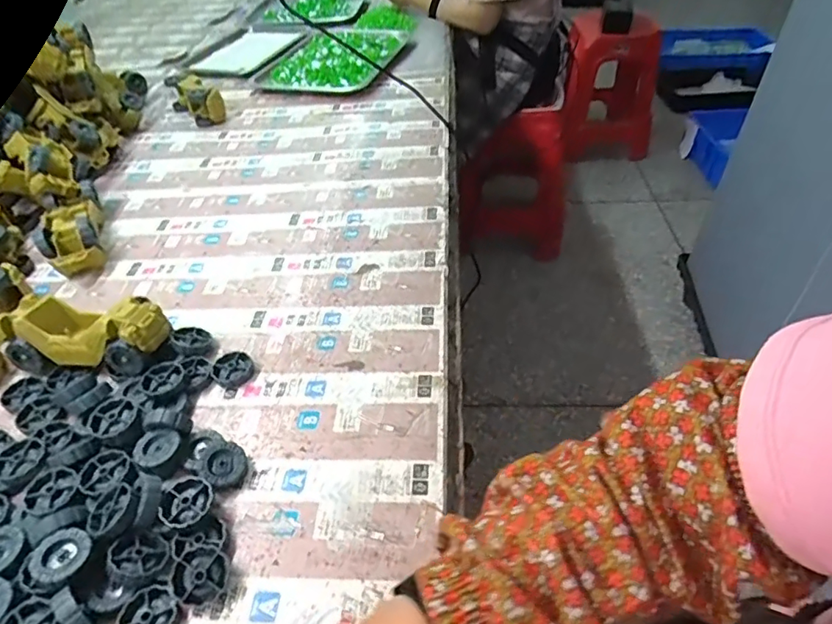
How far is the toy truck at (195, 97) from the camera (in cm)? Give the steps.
Edges: (164, 79), (226, 118)
Real size ≈ 13.2 cm
Apparent size = √((226 − 164)² + (118 − 79)²) = 73 px
Focal length ≈ 520 px
Depth = focal length × real size / apparent size = 520 × 13.2 / 73 = 94.0 cm
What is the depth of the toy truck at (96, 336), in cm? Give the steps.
Edges: (0, 330), (173, 330)
Real size ≈ 17.4 cm
Apparent size = 173 − 0 = 173 px
Depth = focal length × real size / apparent size = 520 × 17.4 / 173 = 52.3 cm
